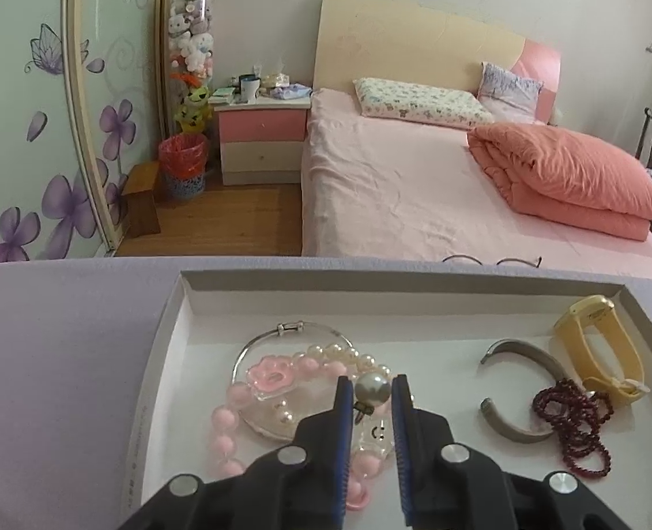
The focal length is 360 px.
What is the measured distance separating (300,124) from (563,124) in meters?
1.82

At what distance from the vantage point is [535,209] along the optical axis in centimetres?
95.0

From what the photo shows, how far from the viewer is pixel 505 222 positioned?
3.020 ft

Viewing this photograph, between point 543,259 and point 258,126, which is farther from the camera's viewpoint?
point 258,126

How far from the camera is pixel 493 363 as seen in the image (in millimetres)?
189

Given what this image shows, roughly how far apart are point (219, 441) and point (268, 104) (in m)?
1.67

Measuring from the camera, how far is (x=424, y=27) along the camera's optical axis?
5.136ft

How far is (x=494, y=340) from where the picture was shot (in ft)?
0.66

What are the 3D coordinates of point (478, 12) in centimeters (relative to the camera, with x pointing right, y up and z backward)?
(80.3, 149.3, -152.2)

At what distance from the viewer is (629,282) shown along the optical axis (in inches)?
10.65

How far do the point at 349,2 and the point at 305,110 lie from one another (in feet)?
2.21

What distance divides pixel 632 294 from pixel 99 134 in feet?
5.39

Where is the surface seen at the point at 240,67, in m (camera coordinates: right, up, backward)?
(-0.502, 1.103, -1.718)

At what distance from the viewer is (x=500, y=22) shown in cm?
154.8

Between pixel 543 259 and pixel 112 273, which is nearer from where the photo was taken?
pixel 112 273

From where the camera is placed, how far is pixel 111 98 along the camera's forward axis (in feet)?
3.98

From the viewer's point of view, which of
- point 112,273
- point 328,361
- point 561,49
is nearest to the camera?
point 328,361

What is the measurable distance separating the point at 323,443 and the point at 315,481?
0.043ft

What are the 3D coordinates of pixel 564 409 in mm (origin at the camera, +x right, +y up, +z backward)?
(132, -79, -153)

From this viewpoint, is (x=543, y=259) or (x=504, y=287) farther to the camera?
(x=543, y=259)

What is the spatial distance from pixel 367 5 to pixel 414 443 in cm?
201.7

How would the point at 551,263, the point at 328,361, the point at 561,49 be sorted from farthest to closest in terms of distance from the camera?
the point at 561,49
the point at 551,263
the point at 328,361

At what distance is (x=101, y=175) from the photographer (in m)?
1.25
